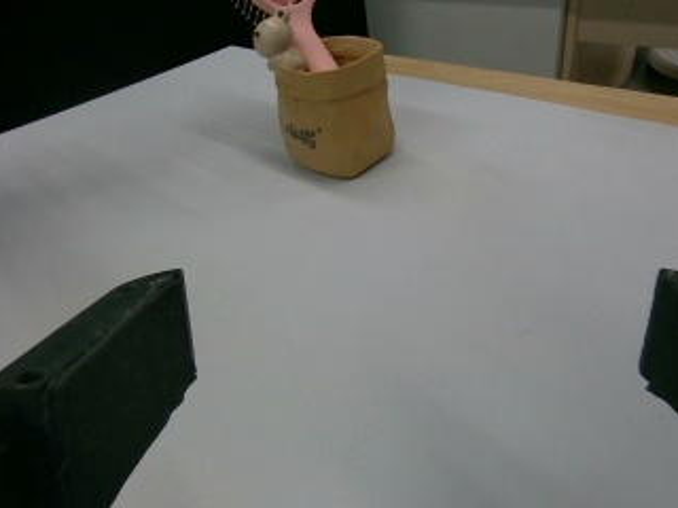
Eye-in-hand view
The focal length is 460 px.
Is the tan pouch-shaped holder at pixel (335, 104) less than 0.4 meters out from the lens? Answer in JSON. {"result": true}
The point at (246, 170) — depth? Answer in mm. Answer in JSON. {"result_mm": 365}
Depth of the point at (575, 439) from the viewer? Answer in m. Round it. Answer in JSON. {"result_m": 0.16}
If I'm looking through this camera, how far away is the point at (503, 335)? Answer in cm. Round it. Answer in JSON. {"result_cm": 20}
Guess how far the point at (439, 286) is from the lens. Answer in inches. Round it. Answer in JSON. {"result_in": 9}
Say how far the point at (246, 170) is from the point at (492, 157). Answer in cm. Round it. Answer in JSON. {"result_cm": 19}
